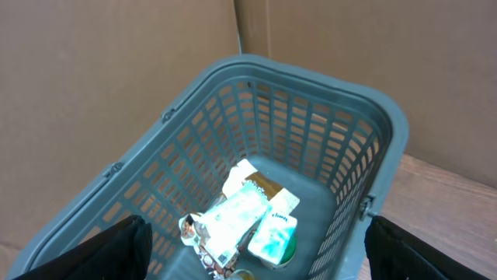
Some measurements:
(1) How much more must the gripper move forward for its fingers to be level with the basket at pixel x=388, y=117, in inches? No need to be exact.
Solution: 9 in
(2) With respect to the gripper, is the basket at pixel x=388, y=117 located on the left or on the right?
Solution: Right
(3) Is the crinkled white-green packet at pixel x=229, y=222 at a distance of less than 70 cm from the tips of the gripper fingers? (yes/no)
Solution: Yes
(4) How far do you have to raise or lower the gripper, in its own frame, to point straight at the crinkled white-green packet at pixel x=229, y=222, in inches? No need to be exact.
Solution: Down 10 in
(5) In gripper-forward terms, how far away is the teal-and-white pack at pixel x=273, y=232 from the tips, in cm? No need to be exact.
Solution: 21 cm
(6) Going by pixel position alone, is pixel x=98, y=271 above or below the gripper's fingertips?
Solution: Below
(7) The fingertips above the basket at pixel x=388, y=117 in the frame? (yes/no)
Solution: No
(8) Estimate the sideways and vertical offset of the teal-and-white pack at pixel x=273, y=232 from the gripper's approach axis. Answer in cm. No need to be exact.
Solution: Right 4 cm, down 22 cm
